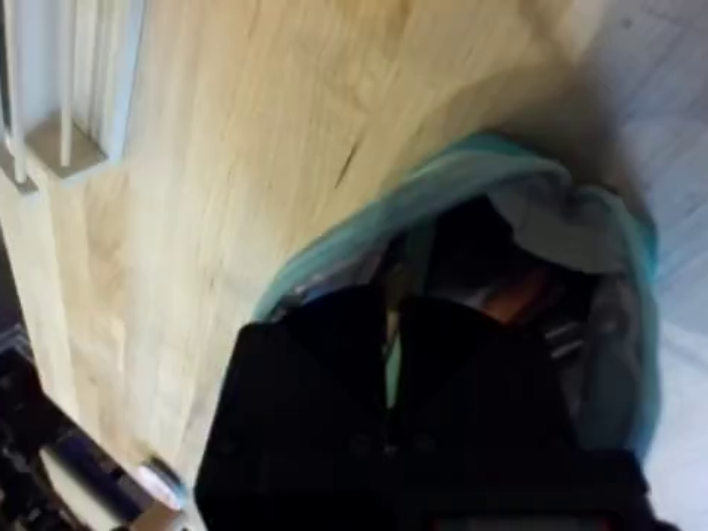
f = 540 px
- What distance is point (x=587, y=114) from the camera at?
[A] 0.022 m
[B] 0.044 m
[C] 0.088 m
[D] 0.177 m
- D
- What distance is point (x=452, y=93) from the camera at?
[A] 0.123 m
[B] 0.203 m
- B
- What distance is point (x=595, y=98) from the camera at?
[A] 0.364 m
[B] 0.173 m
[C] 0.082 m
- B
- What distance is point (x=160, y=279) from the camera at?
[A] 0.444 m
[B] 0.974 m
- A
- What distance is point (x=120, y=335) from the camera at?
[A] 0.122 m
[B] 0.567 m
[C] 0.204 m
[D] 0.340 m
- B
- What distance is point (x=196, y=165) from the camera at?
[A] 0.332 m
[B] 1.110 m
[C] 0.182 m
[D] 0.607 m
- A
